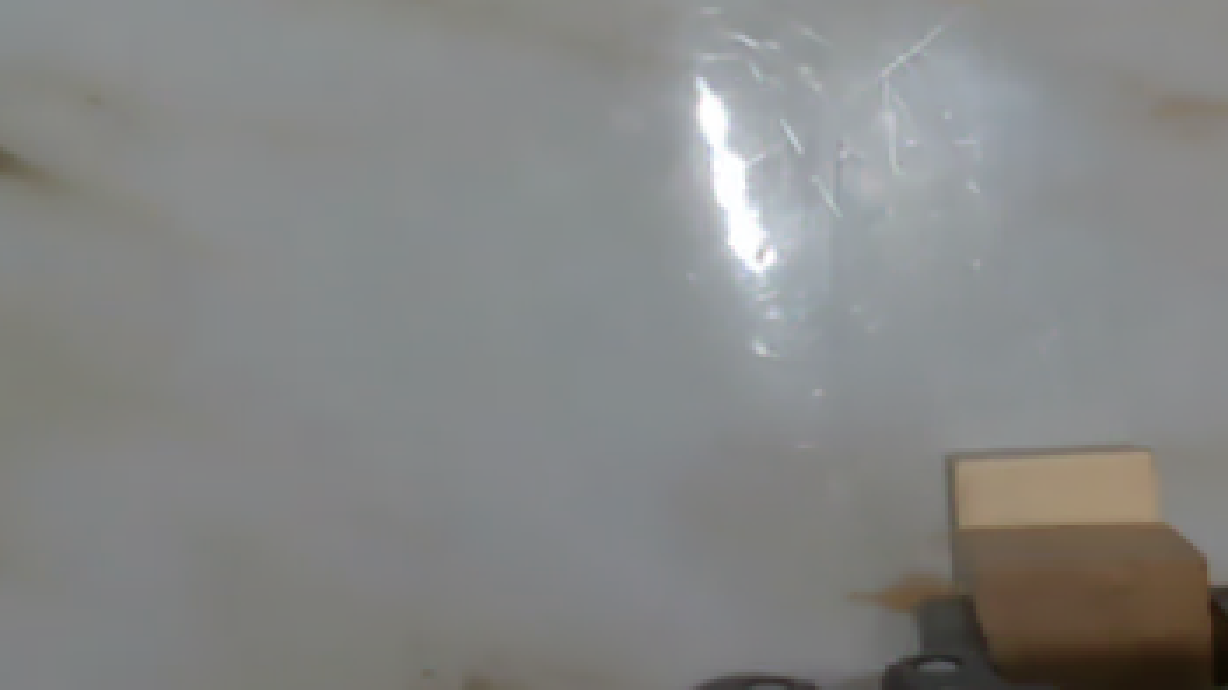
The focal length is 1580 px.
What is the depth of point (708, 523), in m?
0.262
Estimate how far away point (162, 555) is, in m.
0.264
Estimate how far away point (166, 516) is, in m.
0.265
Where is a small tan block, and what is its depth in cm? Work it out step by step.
Location: (1016, 488)
Endpoints: (954, 493), (1156, 485)
Size in the image = √((1156 − 954)² + (493 − 485)²) = 202 px
True size ≈ 2.9 cm
Depth = focal length × true size / size in the image = 1580 × 2.9 / 202 = 22.7 cm
